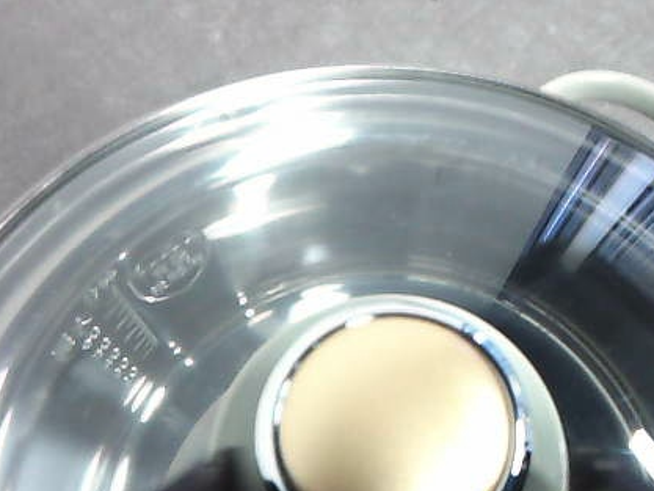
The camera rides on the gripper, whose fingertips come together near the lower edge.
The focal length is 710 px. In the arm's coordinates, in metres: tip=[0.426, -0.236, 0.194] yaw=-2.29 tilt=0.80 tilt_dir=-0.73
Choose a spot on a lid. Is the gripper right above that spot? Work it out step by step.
Lid: pixel (173, 284)
Spot straight below the gripper: (406, 467)
Gap right in the picture: about -0.070 m
Gap up in the picture: about 0.071 m
Picture right, in the arm's axes = (cos(yaw), sin(yaw)) = (cos(-2.29), sin(-2.29)) = (-0.659, -0.752)
Picture up, in the arm's axes = (-sin(yaw), cos(yaw)) = (0.752, -0.659)
Move = gap right * picture right + gap up * picture up = -0.070 * (-0.659, -0.752) + 0.071 * (0.752, -0.659) = (0.100, 0.006) m
Target = tip + move = (0.426, -0.236) + (0.100, 0.006) = (0.526, -0.230) m
Length of the move = sqrt(0.100^2 + 0.006^2) = 0.100 m
Lined up (within 0.02 m)? 0.100 >= 0.02, so no
